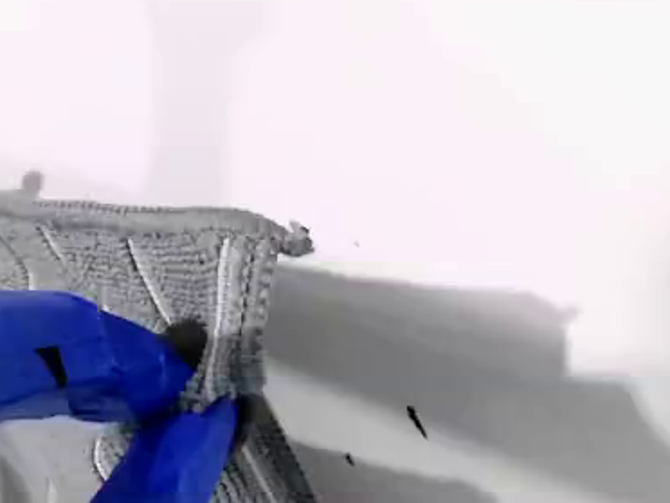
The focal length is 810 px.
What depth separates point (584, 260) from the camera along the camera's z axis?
0.169m

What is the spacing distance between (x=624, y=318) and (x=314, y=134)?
3.07 inches

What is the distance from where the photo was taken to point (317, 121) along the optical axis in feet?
0.621

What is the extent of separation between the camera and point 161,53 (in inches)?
8.02

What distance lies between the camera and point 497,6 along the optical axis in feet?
0.578

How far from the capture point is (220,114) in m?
0.198

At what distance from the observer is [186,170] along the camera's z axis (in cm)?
20.0

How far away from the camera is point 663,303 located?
0.538 ft

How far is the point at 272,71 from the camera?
19.3 centimetres

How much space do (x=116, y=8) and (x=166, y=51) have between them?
0.062 feet

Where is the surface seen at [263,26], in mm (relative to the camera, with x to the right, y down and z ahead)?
(-17, -52, 194)

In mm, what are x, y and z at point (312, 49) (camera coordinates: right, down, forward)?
(-5, -46, 190)

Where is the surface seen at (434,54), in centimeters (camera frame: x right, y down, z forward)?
(2.1, -4.2, 18.0)

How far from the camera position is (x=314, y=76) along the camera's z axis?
0.622 feet
